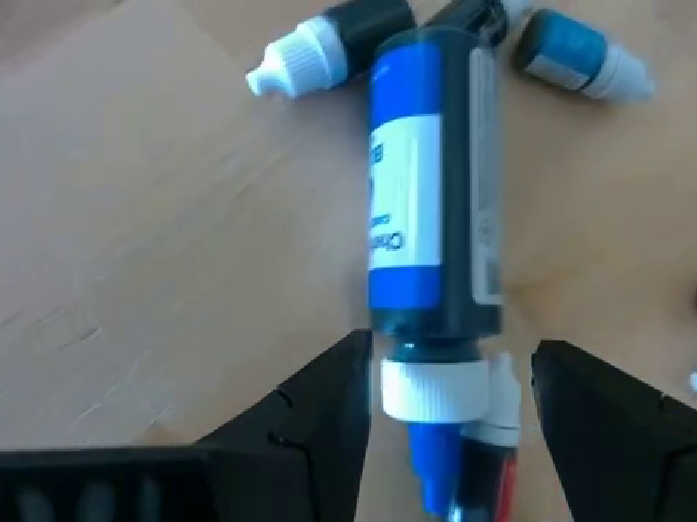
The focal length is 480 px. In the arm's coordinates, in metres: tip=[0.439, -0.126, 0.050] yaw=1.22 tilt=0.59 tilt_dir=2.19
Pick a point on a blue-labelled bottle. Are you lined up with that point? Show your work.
Blue-labelled bottle: pixel (435, 297)
Spot straight below the gripper: (450, 353)
Error right in the image ≈ -0.005 m
Error up in the image ≈ 0.013 m
Image right, in the arm's axes = (cos(yaw), sin(yaw)) = (cos(1.22), sin(1.22)) = (0.344, 0.939)
Image up, in the arm's axes = (-sin(yaw), cos(yaw)) = (-0.939, 0.344)
Move = error right * image right + error up * image up = -0.005 * (0.344, 0.939) + 0.013 * (-0.939, 0.344) = (-0.014, 0.000) m
Goal = tip + move = (0.439, -0.126) + (-0.014, 0.000) = (0.425, -0.126) m
Length of the move = sqrt((-0.014)^2 + 0.000^2) = 0.014 m
Lined up (within 0.02 m)? 0.014 < 0.02, so yes
